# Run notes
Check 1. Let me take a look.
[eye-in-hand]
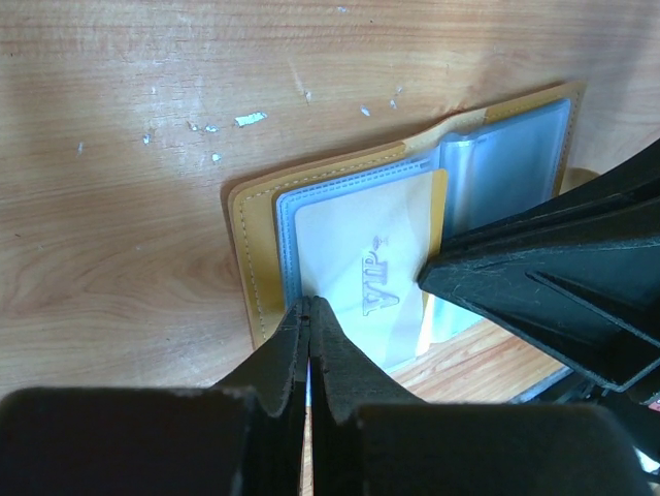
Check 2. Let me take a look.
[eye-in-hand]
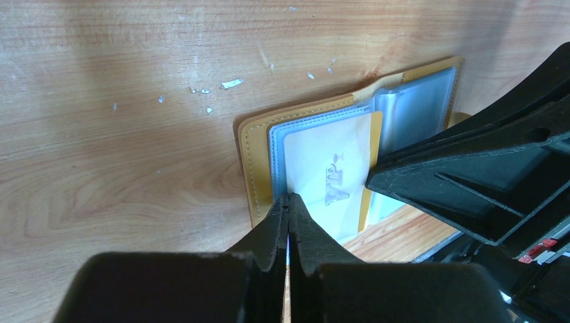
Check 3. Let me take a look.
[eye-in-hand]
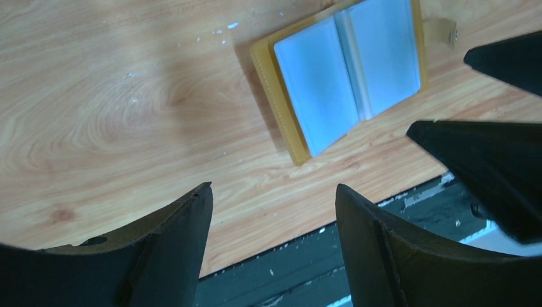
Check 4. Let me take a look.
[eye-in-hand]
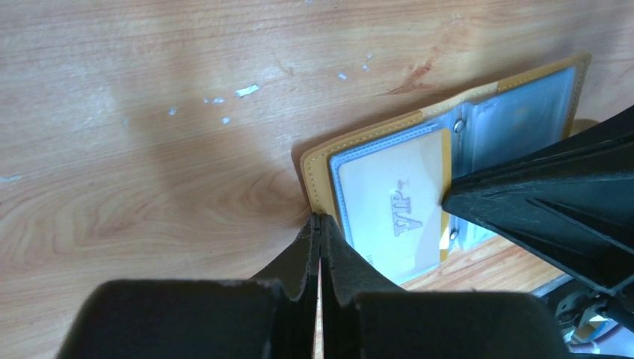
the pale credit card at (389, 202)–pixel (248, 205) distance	6.5 centimeters
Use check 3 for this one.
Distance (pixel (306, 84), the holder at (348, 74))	4.5 centimeters
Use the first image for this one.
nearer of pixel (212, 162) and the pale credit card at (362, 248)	Pixel (212, 162)
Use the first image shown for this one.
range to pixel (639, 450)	35.6 centimeters
